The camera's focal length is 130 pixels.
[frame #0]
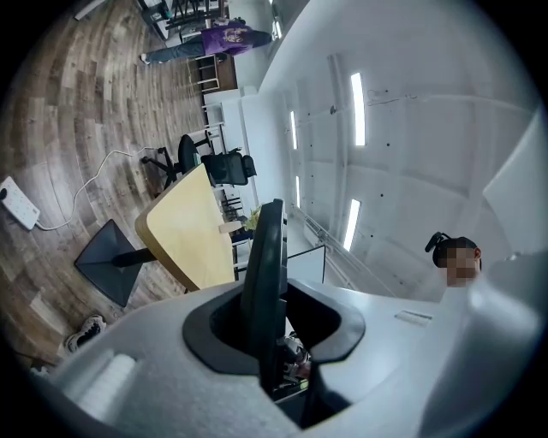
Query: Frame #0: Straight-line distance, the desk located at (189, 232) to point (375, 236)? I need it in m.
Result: approx. 3.93 metres
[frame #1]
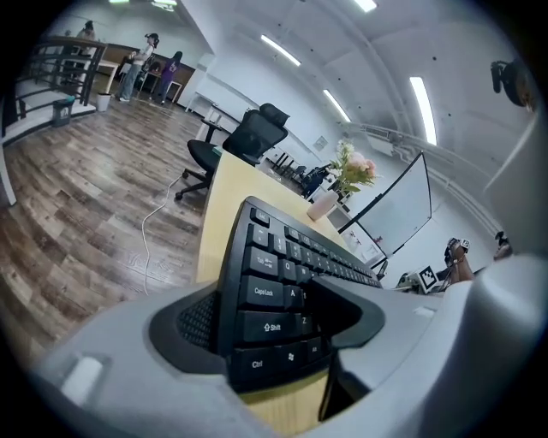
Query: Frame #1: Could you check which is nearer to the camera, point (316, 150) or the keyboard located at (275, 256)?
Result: the keyboard located at (275, 256)
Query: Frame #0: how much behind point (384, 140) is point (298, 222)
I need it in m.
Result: approx. 3.97 metres
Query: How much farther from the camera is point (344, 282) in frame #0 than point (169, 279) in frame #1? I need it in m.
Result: 2.41 metres
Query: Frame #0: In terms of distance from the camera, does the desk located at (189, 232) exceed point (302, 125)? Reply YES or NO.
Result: NO
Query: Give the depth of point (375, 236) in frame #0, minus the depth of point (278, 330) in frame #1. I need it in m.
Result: 2.83 metres
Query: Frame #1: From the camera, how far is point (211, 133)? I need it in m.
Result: approx. 1.10 metres
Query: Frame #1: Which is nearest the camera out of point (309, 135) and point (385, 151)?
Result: point (385, 151)
